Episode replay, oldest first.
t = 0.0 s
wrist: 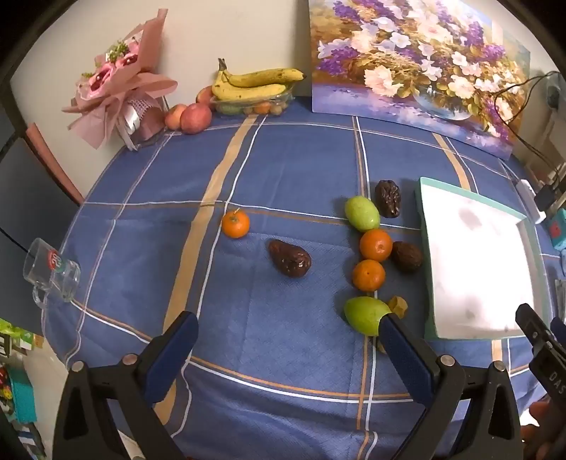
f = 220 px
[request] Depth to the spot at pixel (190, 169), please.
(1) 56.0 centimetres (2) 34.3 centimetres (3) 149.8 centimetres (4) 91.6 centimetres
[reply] (2) 34.3 centimetres
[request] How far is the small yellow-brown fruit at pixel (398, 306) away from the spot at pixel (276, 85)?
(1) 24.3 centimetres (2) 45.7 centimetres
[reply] (2) 45.7 centimetres
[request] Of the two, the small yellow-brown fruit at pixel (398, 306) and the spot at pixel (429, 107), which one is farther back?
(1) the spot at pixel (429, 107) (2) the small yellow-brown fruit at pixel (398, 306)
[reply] (1) the spot at pixel (429, 107)
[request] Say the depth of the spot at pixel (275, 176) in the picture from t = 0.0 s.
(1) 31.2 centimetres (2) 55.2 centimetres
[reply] (1) 31.2 centimetres
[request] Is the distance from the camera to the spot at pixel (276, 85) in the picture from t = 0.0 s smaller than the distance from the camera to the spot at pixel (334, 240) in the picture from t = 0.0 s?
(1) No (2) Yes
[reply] (1) No
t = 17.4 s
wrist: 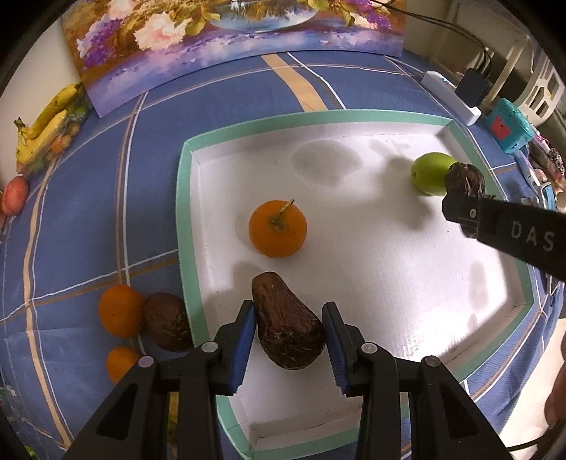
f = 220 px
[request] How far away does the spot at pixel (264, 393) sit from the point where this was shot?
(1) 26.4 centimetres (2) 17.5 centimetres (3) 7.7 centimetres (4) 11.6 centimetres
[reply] (4) 11.6 centimetres
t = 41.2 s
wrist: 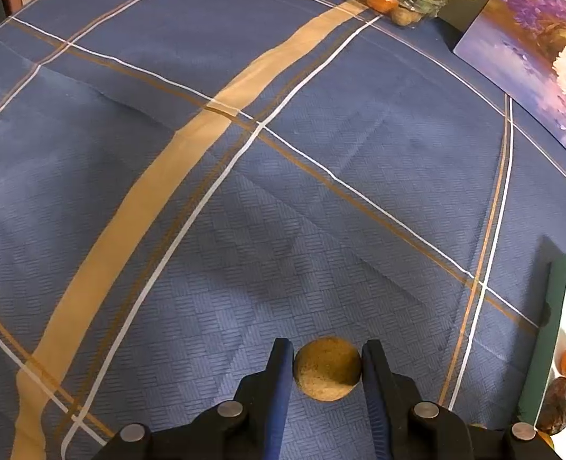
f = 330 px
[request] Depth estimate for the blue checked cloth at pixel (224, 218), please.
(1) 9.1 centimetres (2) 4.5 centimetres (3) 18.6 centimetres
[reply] (3) 18.6 centimetres
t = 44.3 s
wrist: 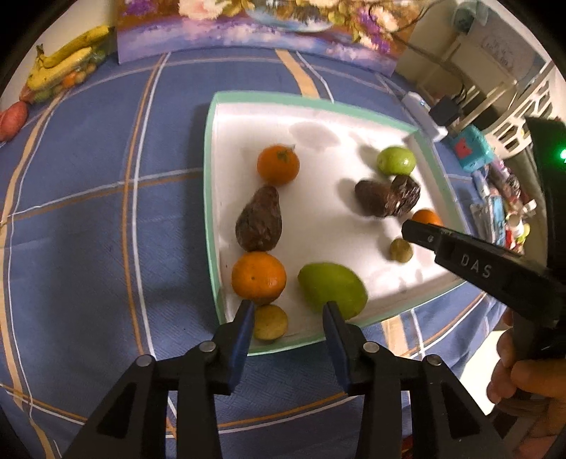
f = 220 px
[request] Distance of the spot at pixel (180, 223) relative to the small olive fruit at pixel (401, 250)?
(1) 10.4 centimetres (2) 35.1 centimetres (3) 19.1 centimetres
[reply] (3) 19.1 centimetres
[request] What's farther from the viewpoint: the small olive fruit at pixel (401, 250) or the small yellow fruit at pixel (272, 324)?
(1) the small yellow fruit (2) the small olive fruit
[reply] (2) the small olive fruit
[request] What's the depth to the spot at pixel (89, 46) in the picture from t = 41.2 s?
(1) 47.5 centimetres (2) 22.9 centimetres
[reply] (2) 22.9 centimetres
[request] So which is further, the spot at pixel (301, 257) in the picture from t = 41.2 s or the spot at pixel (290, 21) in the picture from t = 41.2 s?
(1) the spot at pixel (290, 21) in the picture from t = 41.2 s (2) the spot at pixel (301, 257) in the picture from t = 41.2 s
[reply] (1) the spot at pixel (290, 21) in the picture from t = 41.2 s
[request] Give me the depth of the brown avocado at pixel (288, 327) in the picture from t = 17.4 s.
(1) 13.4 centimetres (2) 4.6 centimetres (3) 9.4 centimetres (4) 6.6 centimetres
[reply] (3) 9.4 centimetres
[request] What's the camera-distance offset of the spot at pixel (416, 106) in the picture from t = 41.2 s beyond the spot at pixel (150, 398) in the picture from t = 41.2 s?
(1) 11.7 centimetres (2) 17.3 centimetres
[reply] (1) 11.7 centimetres
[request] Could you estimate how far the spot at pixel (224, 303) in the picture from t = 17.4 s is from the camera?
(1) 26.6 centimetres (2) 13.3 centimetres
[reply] (2) 13.3 centimetres
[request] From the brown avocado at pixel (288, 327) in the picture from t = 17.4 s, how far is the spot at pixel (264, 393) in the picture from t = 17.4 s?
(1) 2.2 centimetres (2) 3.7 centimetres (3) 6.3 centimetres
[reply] (3) 6.3 centimetres
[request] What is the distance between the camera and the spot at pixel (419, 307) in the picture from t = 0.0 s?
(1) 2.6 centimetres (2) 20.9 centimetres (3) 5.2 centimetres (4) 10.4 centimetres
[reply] (2) 20.9 centimetres
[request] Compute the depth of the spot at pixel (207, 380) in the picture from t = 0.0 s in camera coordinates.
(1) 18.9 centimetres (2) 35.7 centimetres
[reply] (1) 18.9 centimetres
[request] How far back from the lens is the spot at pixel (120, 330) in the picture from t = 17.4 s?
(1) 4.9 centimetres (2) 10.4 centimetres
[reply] (2) 10.4 centimetres
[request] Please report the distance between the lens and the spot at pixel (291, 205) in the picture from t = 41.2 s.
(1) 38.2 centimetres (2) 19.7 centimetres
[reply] (2) 19.7 centimetres
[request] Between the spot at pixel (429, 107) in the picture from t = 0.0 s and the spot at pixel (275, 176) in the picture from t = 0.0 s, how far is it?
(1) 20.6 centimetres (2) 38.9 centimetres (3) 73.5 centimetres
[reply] (2) 38.9 centimetres
